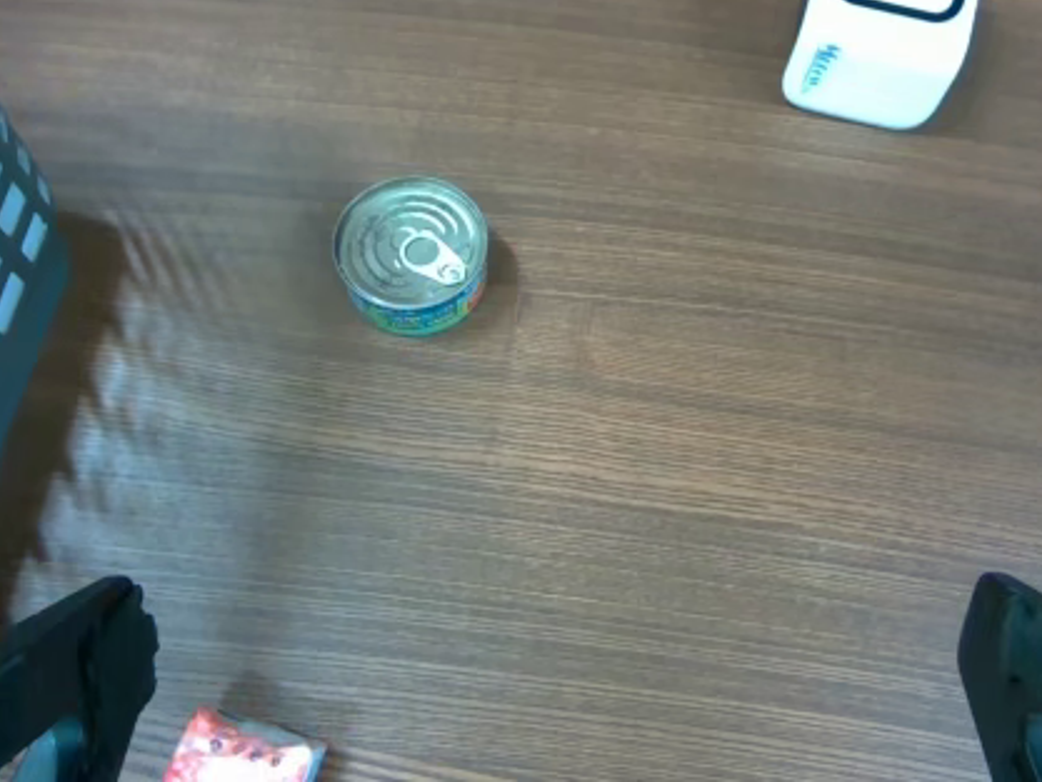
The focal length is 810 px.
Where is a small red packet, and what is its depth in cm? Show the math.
Location: (233, 748)
Opposite edges: (181, 744), (321, 744)
Apparent size = 321 − 181 = 140 px
Physical size ≈ 5.1 cm
Distance from the camera = focal length × physical size ÷ apparent size = 810 × 5.1 ÷ 140 = 29.5 cm
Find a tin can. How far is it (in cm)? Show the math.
Location: (411, 231)
Opposite edges: (411, 178), (411, 336)
Apparent size = 336 − 178 = 158 px
Physical size ≈ 8.0 cm
Distance from the camera = focal length × physical size ÷ apparent size = 810 × 8.0 ÷ 158 = 41.0 cm
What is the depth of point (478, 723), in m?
0.338
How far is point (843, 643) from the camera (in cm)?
35.9
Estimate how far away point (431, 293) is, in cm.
38.8
